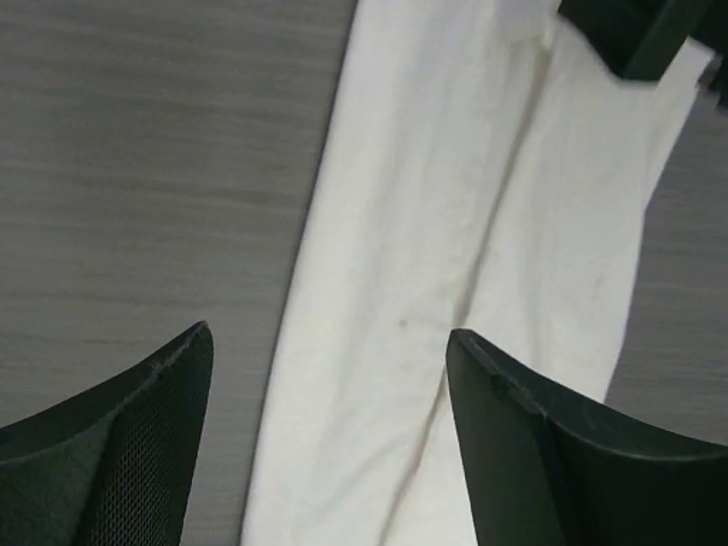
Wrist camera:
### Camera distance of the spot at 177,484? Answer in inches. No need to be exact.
5 in

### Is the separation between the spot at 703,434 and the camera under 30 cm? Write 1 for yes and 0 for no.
0

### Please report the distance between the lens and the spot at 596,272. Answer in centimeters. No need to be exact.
39 cm

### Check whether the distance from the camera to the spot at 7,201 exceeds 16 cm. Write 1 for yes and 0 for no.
1

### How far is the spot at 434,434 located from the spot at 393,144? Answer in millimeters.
195 mm

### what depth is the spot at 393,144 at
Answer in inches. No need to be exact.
13 in

